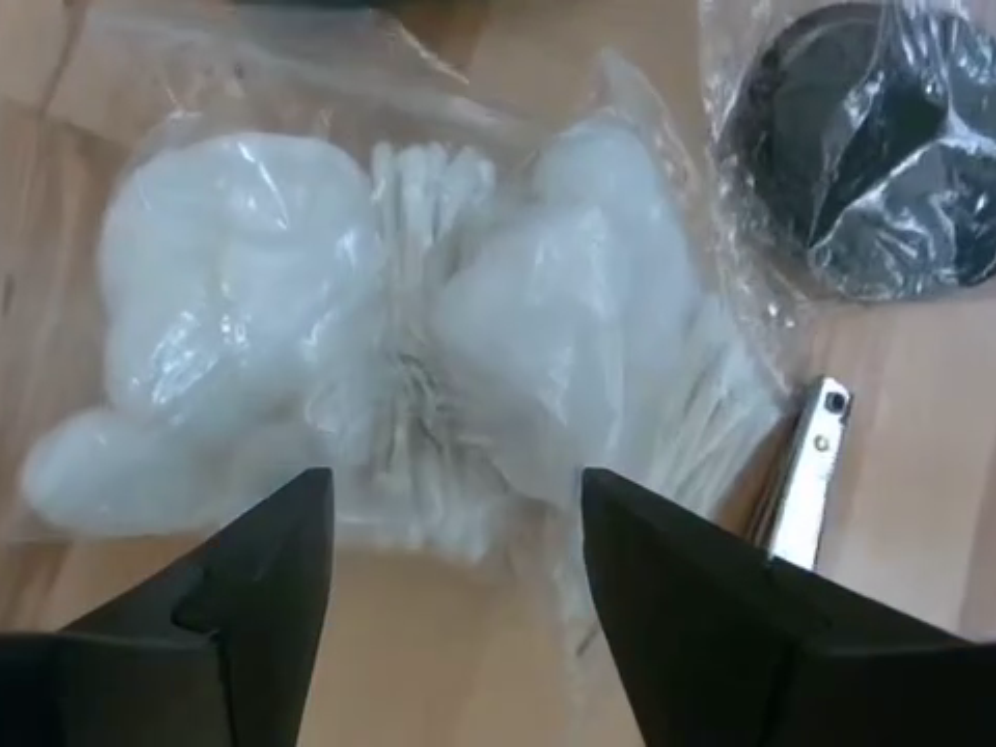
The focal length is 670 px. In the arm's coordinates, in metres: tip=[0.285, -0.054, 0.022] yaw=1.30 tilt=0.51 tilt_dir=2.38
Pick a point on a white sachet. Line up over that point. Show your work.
White sachet: pixel (403, 355)
Where the gripper would land: (435, 489)
Error right in the image ≈ -0.007 m
Error up in the image ≈ 0.025 m
Image right, in the arm's axes = (cos(yaw), sin(yaw)) = (cos(1.30), sin(1.30)) = (0.267, 0.964)
Image up, in the arm's axes = (-sin(yaw), cos(yaw)) = (-0.964, 0.267)
Move = error right · image right + error up · image up = -0.007 · (0.267, 0.964) + 0.025 · (-0.964, 0.267) = (-0.026, 0.000) m
Target = tip + move = (0.285, -0.054) + (-0.026, 0.000) = (0.259, -0.054) m
Distance to move = √((-0.026)² + 0.000²) = 0.026 m
Lined up already (within 0.02 m)? 0.026 ≥ 0.02, so no
